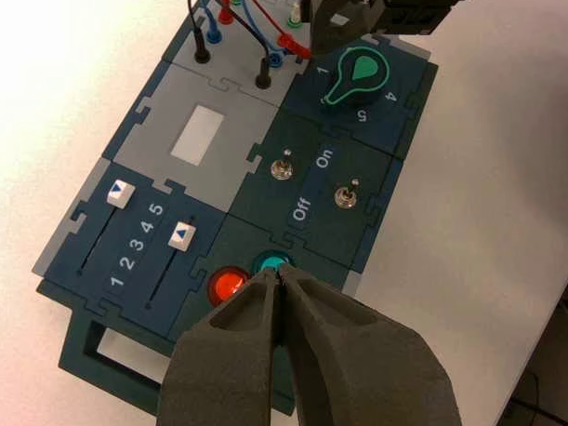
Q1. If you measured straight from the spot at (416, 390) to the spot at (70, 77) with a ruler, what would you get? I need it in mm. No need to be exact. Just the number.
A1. 458

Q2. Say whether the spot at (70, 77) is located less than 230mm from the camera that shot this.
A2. no

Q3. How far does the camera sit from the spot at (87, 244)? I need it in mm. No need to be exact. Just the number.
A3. 283

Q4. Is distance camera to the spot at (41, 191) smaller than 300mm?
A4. no

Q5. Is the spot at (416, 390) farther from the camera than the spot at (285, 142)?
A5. no

